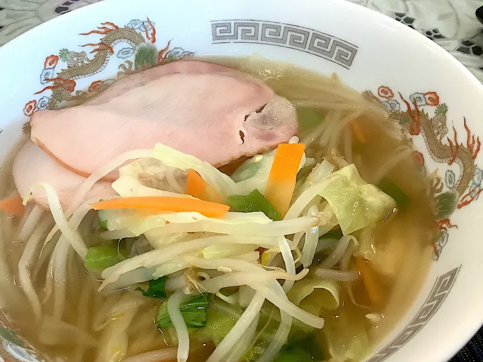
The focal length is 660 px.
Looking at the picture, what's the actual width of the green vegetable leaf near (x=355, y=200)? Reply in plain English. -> It measures about 2.2 centimeters.
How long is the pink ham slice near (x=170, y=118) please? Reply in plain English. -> Around 9.7 centimeters long.
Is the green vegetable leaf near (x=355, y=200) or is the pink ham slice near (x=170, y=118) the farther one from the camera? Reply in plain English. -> That would be the pink ham slice.
